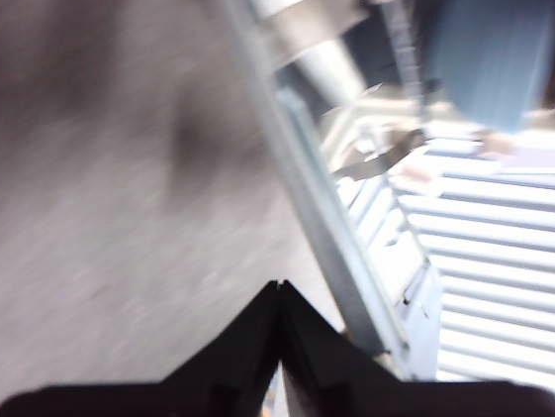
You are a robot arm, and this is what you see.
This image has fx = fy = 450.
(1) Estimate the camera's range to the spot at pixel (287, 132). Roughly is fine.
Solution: 14 centimetres.
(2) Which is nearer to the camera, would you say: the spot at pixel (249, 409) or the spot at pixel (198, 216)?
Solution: The spot at pixel (249, 409).
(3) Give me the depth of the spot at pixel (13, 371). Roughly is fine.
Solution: 16 centimetres.
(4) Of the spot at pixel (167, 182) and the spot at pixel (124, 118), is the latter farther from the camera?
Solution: No.
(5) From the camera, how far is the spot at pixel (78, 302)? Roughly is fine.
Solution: 18 centimetres.
